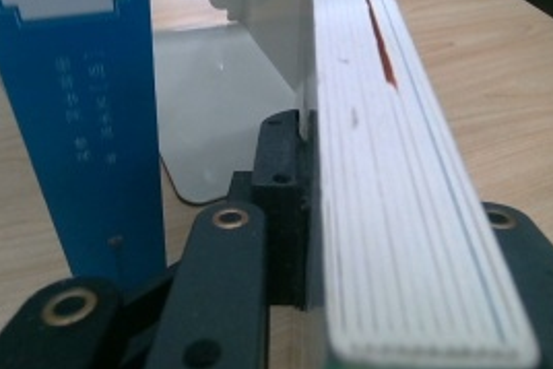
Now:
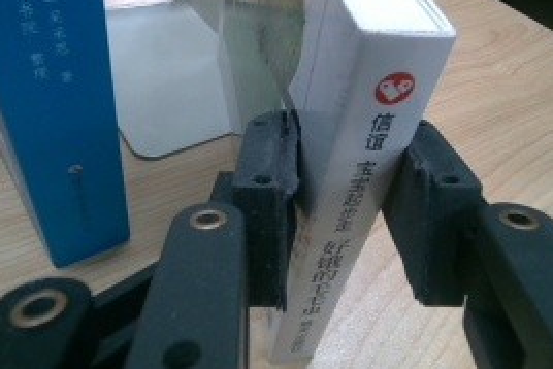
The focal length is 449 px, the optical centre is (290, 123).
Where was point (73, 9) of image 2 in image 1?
[121, 95]
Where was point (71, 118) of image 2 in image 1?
[113, 195]
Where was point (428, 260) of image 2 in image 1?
moved
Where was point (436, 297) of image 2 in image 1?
out of view
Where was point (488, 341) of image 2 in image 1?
on the gripper
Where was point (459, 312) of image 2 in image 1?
out of view
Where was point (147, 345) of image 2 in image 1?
on the gripper
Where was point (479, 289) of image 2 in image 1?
on the gripper
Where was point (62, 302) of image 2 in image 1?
on the gripper
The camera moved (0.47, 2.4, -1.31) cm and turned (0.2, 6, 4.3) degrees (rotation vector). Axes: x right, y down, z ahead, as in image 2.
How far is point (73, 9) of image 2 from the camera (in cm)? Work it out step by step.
Match in image 1: (121, 95)
Lens distortion: small
Without the rotation = (121, 95) rotated by (-0.2, -6, -4.3) degrees = (63, 110)
Parallax in y = 110 - 9 = 101 px
Pixels from centre = 110 - 123 = -13 px
Depth = (focal length * move down - pixels from centre * move ahead) / parallax = (449 * 2.4 - (-13) * (-1.31)) / 101 = (1077.6 - 17.03) / 101 = 1060.57 / 101 = 10.5 cm
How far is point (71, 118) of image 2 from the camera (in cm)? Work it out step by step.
Match in image 1: (113, 195)
Lens distortion: small
Without the rotation = (113, 195) rotated by (-0.2, -6, -4.3) degrees = (62, 216)
Parallax in y = 216 - 118 = 98 px
Pixels from centre = 216 - 123 = 93 px
Depth = (focal length * move down - pixels from centre * move ahead) / parallax = (449 * 2.4 - 93 * (-1.31)) / 98 = (1077.6 - (-121.83)) / 98 = 1199.43 / 98 = 12.2 cm
